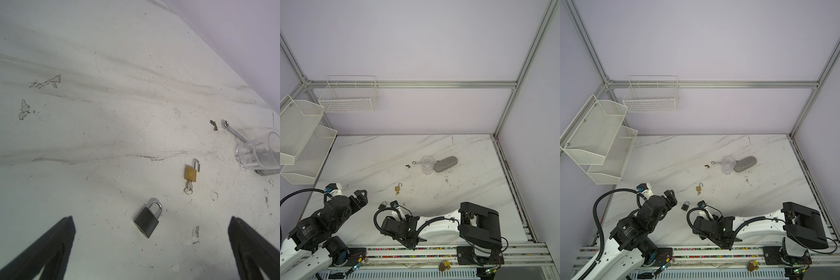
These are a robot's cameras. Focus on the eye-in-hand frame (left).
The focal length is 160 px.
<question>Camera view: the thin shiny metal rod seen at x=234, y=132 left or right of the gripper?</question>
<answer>That's right.</answer>
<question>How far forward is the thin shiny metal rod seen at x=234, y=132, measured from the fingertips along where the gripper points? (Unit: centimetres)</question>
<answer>I'd say 34.7 centimetres.</answer>
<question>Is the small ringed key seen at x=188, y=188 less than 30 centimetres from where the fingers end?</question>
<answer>yep</answer>
